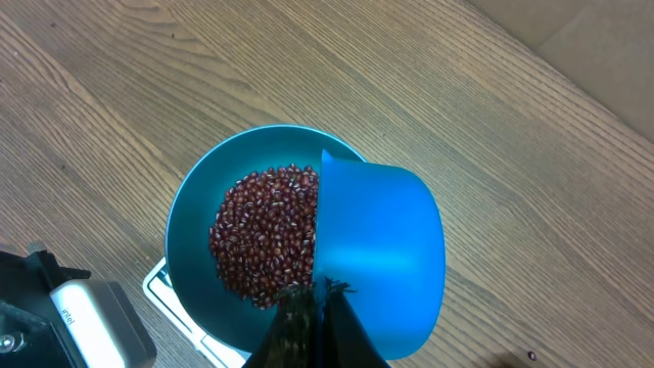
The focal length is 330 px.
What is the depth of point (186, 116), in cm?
35.8
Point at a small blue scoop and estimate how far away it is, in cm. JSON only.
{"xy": [380, 241], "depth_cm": 10.1}
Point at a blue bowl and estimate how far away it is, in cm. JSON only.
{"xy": [269, 146], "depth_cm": 27.5}
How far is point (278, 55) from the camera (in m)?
0.375
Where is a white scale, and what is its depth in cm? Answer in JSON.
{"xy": [167, 303], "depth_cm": 31.2}
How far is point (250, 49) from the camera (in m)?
0.375
